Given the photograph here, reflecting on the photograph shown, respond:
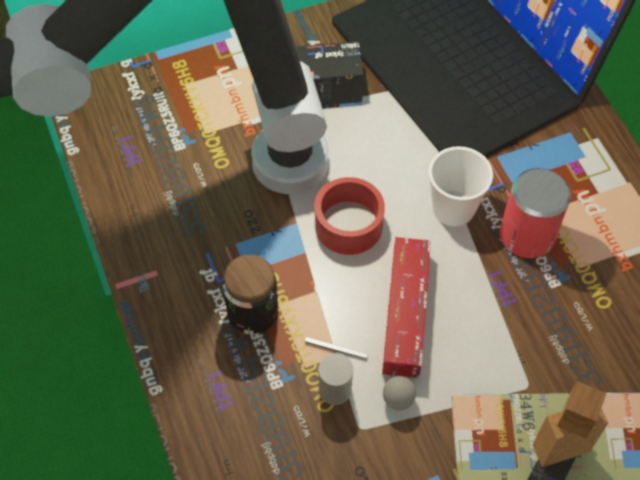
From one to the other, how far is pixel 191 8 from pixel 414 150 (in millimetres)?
464

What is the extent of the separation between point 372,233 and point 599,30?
41.9 centimetres

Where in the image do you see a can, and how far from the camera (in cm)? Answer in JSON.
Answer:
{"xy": [534, 212], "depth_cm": 134.6}

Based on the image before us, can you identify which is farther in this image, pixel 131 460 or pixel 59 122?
pixel 131 460

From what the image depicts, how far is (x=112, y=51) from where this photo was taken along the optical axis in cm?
174.3

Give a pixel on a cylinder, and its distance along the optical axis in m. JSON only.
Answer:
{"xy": [335, 379], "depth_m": 1.281}

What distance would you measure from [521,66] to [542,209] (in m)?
0.326

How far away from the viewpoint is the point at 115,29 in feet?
3.698

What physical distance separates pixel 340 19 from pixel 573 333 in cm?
59.4

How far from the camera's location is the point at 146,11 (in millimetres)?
1699

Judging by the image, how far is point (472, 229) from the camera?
146.1 centimetres

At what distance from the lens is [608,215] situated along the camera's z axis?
147.4 centimetres

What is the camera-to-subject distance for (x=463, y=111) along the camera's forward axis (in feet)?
5.078

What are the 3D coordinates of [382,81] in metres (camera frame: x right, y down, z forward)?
(0.091, -0.230, 1.579)

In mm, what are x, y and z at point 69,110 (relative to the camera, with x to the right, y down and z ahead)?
(-270, -140, 1172)

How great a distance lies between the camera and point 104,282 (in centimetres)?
230.6

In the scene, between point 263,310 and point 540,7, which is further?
point 540,7

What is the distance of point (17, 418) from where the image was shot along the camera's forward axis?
7.244ft
